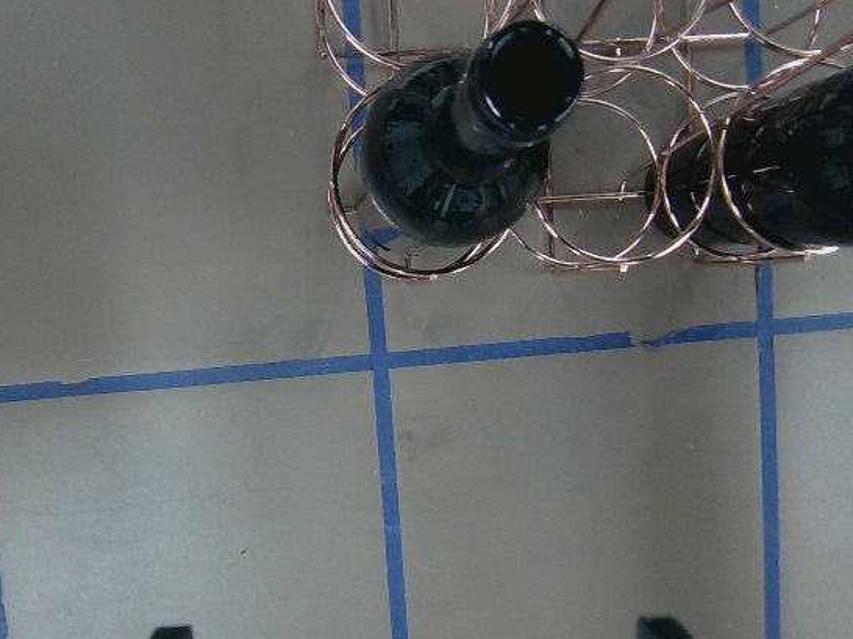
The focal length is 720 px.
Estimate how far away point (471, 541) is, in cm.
44.7
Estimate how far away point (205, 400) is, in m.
0.43
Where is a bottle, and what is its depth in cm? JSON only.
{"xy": [458, 127], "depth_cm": 20.8}
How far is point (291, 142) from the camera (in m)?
0.42
